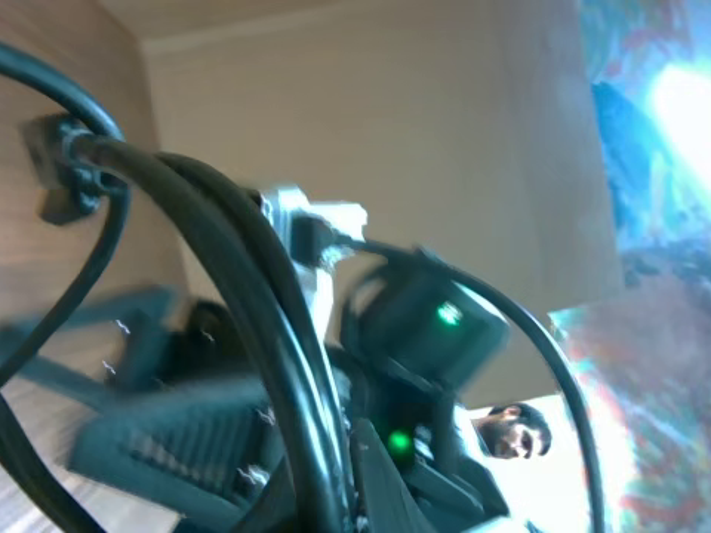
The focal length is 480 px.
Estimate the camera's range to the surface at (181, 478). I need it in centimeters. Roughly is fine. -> It's about 15 cm away.
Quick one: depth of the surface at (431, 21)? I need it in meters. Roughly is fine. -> It's about 0.84 m away.
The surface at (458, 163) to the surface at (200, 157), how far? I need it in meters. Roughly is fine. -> ~0.46 m
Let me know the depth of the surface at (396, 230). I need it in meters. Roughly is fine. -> Around 0.86 m.
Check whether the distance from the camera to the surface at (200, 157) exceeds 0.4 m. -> yes
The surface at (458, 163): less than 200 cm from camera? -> yes
